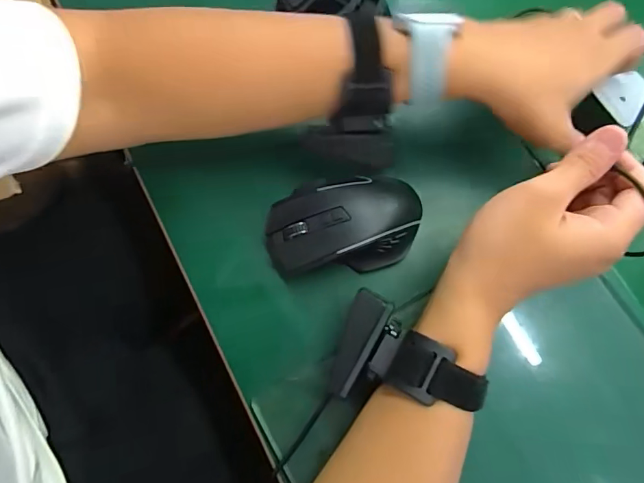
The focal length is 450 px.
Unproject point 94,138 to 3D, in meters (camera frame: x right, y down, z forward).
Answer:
(-0.148, -0.068, 0.298)

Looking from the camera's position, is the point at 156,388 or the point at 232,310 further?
the point at 156,388

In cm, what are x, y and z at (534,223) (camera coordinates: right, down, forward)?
(12.0, -1.1, 24.8)

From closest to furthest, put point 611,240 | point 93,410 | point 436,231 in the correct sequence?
point 611,240, point 436,231, point 93,410

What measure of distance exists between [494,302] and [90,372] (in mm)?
423

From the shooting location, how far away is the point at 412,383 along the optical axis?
25.8cm

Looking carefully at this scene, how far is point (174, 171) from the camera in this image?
37.9 centimetres

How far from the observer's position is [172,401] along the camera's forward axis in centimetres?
49.0

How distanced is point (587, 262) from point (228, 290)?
25.0 centimetres

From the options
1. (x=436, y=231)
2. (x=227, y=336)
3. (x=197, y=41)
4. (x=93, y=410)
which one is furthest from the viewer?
(x=93, y=410)

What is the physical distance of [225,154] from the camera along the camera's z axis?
37.5 centimetres

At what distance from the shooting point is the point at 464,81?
0.282 m

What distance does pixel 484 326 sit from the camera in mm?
262

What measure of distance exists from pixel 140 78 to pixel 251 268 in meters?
0.157

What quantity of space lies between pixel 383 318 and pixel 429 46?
0.175 metres

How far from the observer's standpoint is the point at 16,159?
0.837 feet

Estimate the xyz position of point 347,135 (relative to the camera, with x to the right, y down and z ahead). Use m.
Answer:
(0.019, -0.077, 0.321)

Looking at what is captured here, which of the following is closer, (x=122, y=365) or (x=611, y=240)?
(x=611, y=240)

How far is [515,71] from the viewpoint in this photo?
10.98 inches

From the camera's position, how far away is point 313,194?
33.6cm

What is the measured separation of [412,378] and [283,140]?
20.6 centimetres

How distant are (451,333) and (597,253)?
9.4 cm

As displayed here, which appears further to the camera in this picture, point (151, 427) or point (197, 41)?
point (151, 427)
